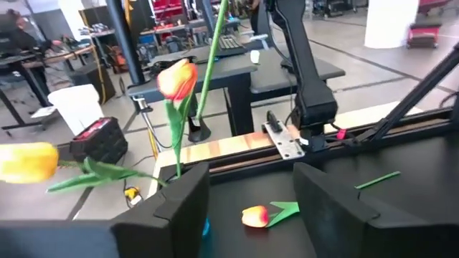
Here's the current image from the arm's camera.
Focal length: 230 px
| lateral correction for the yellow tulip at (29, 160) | left |
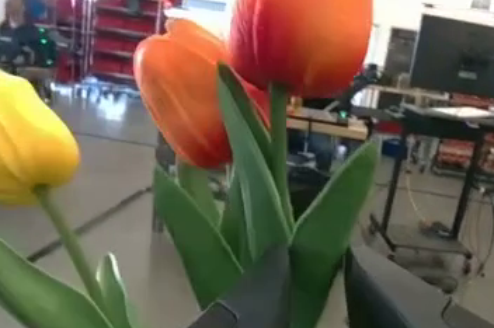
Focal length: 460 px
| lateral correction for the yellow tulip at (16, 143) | left |
